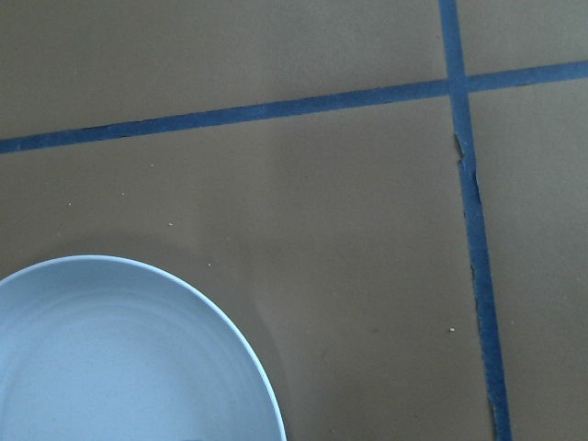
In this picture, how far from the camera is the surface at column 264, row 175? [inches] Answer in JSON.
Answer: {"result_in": 10.1}
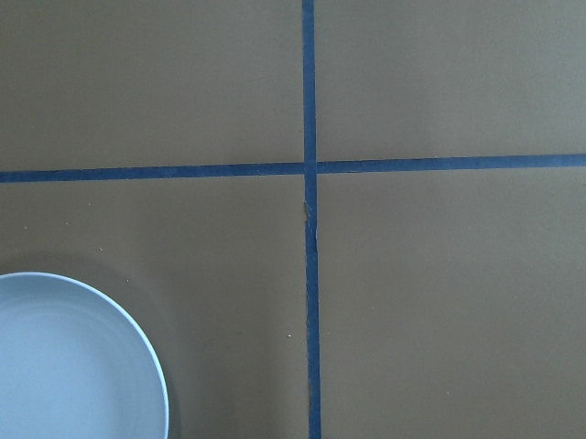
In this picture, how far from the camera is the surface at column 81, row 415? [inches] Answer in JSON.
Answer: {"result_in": 14.1}
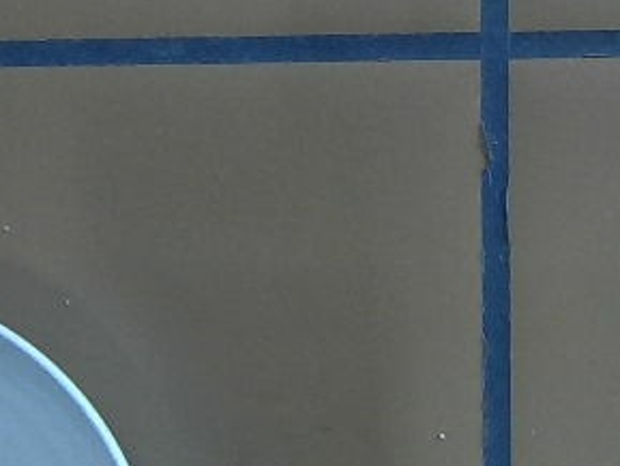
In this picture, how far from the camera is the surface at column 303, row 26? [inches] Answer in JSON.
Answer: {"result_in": 14.4}
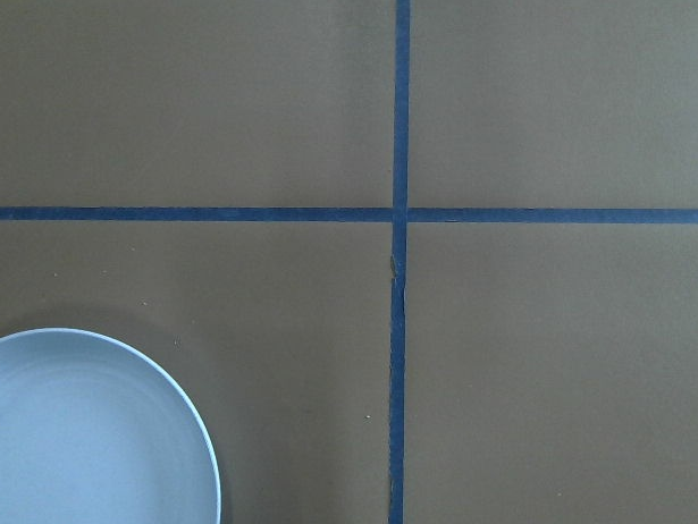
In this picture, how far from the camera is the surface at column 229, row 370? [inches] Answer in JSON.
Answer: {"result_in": 14.7}
